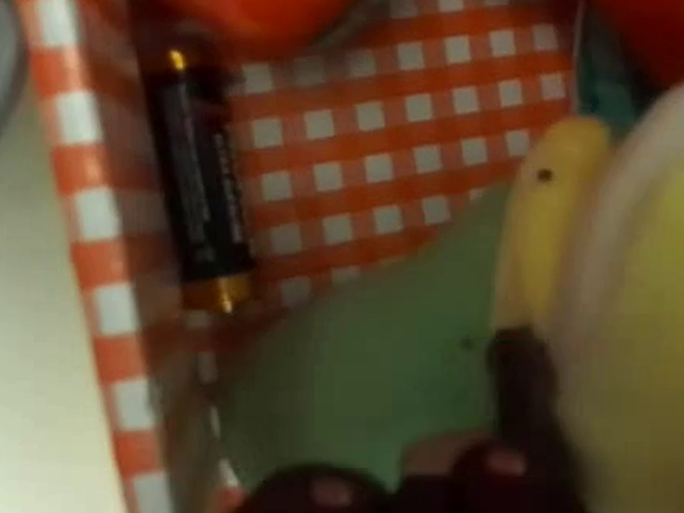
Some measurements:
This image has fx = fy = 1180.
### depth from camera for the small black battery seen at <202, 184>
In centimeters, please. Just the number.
20.9

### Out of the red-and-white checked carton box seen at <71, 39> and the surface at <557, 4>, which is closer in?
red-and-white checked carton box seen at <71, 39>

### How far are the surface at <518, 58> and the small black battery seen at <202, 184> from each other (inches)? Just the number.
2.8

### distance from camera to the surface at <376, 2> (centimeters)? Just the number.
20.7

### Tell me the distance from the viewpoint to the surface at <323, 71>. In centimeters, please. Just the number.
22.7

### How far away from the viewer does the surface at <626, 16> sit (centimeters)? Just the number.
18.0

